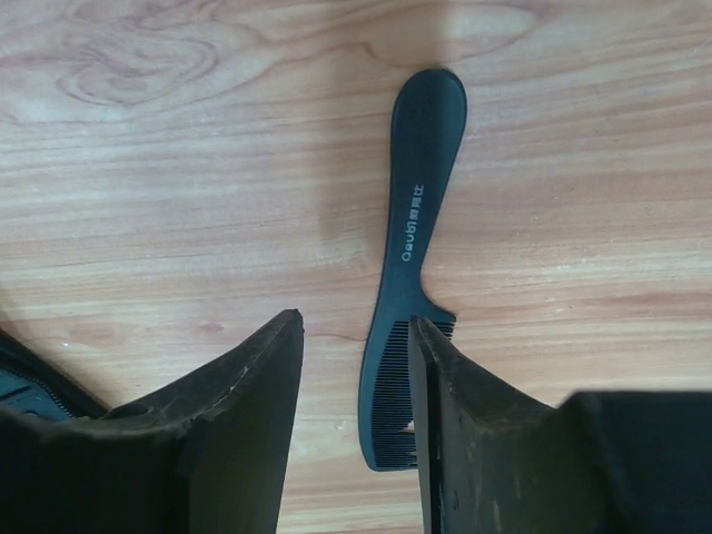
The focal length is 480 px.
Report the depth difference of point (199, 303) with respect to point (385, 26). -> 62 mm.
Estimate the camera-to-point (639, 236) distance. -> 162 mm.
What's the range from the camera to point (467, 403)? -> 76 mm.
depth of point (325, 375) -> 211 mm.
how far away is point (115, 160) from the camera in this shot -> 149 mm.
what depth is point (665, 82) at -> 130 mm.
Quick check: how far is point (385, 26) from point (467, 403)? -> 97 mm.
